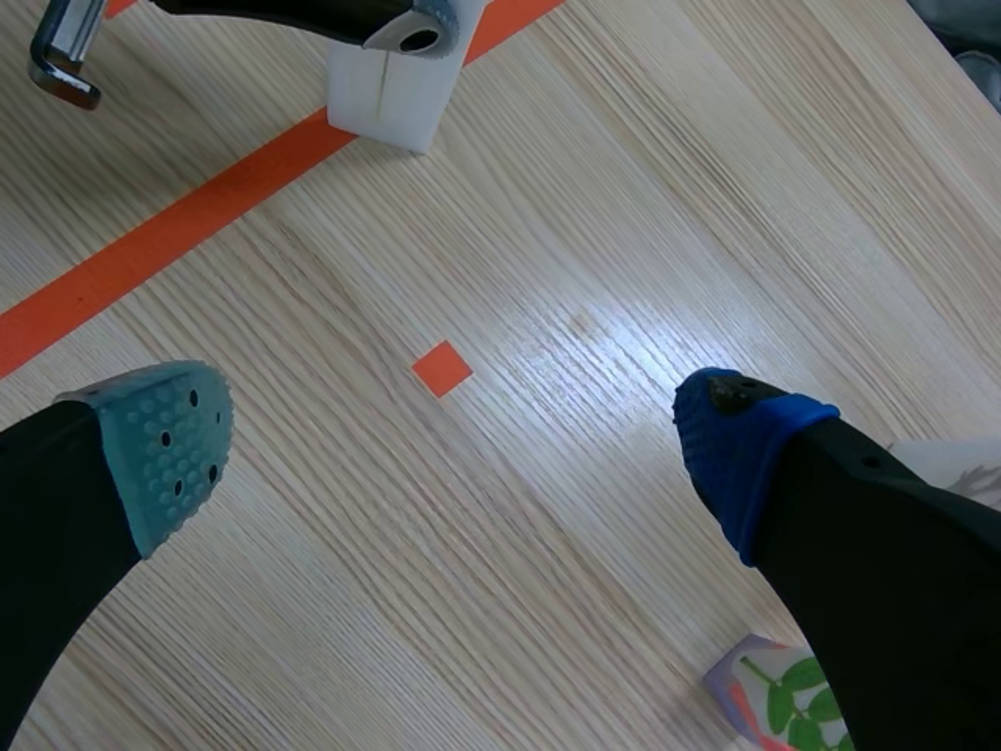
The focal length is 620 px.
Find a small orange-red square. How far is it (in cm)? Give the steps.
Position in the image: (441, 368)
Edge pixels: (424, 383), (459, 355)
Apparent size = sqrt((459 - 424)^2 + (383 - 355)^2) = 45 px
True size: about 2.0 cm
Distance from the camera = focal length * true size / apparent size = 620 * 2.0 / 45 = 27.6 cm
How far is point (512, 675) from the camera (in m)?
0.259
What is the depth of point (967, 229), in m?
0.370
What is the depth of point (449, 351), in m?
0.274
